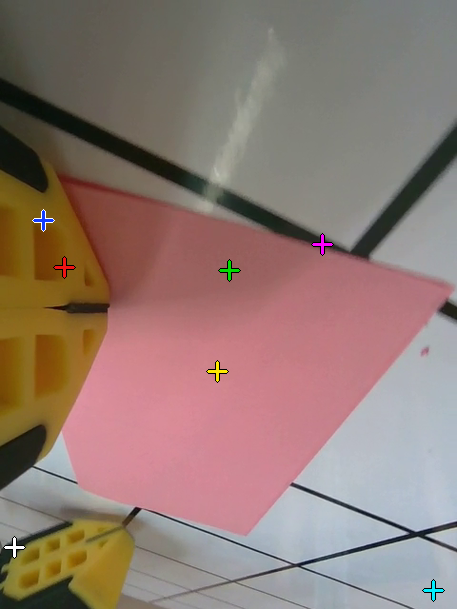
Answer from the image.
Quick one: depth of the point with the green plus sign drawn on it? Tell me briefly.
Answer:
It's 3.2 inches away.
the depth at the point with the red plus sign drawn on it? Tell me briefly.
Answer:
Roughly 2.8 inches.
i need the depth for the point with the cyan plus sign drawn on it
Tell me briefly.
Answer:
Close to 7.7 inches.
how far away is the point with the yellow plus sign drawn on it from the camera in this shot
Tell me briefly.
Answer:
Estimated at 4.2 inches.
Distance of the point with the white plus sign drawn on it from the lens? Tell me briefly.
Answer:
Depth: 8.5 inches.
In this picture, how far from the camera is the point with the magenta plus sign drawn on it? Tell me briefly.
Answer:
2.8 inches.
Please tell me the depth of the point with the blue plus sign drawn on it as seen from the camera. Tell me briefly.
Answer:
It's 2.5 inches away.
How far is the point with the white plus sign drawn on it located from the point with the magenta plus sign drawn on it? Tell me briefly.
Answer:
approx 10.0 inches
